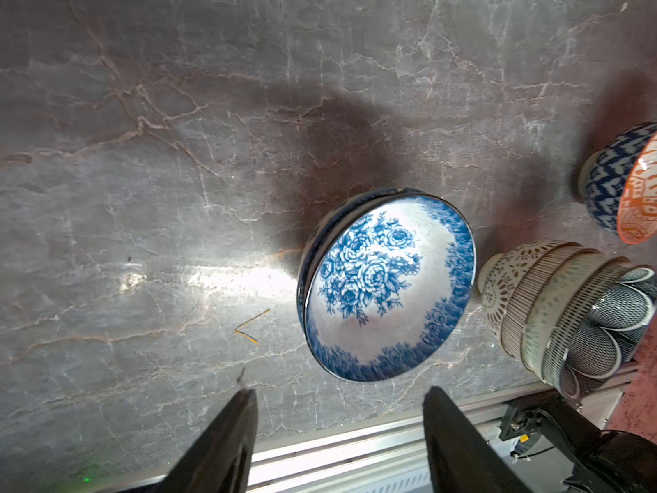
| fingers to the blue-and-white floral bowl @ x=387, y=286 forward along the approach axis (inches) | 4.7 |
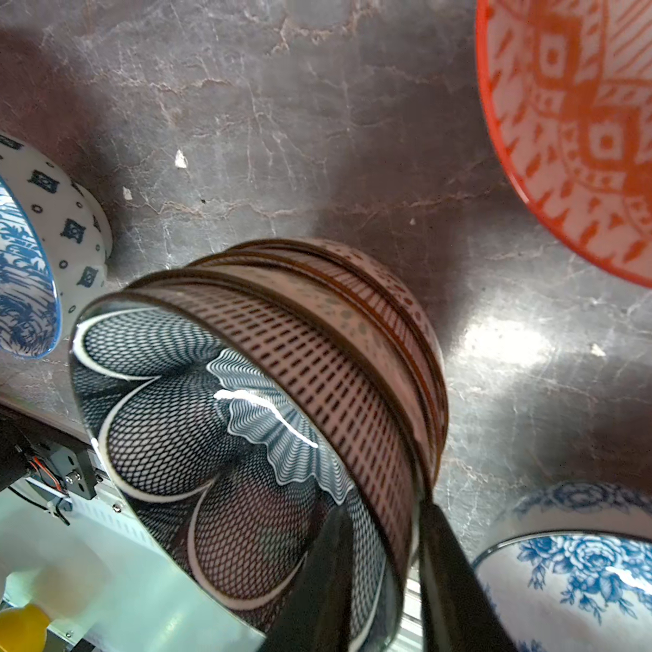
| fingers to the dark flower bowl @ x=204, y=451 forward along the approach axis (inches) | 1.8 |
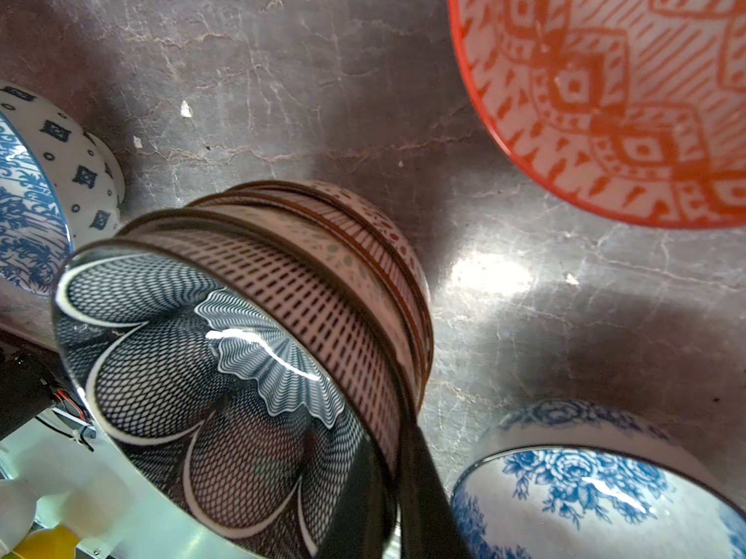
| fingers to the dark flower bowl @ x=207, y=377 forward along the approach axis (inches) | 1.7 |
